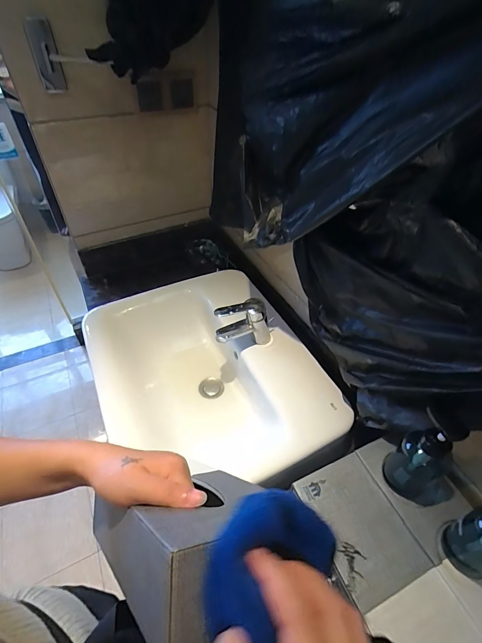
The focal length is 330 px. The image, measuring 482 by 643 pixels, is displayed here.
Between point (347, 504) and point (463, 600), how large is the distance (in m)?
0.16

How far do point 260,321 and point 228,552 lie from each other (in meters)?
0.50

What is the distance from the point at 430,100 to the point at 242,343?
0.62 metres

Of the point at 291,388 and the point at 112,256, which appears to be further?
the point at 112,256

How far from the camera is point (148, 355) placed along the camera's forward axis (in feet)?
2.77

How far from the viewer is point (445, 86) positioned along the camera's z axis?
0.29m

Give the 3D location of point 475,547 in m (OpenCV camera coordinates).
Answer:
(0.303, 0.291, 0.426)

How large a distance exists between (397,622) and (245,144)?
2.401ft

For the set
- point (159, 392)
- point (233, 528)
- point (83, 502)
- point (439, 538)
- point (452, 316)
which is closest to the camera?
point (233, 528)

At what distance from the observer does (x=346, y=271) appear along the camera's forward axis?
0.51m

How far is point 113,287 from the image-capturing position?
3.447 feet

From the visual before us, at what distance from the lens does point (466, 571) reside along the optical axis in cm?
42.9

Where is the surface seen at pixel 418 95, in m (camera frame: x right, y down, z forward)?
(0.171, -0.218, 0.318)

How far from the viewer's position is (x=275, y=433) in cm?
68.1

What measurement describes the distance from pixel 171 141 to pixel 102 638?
1.15 meters

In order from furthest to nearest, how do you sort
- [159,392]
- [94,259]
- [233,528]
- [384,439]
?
[94,259]
[159,392]
[384,439]
[233,528]

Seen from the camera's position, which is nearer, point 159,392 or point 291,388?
point 291,388

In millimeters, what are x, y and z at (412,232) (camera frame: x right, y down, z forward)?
(205, -106, 396)

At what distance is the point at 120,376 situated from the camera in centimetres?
81.6

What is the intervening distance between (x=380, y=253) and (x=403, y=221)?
0.06m

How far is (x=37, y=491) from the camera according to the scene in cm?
31.7

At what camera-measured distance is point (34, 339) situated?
6.160 feet

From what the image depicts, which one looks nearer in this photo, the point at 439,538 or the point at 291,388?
the point at 439,538
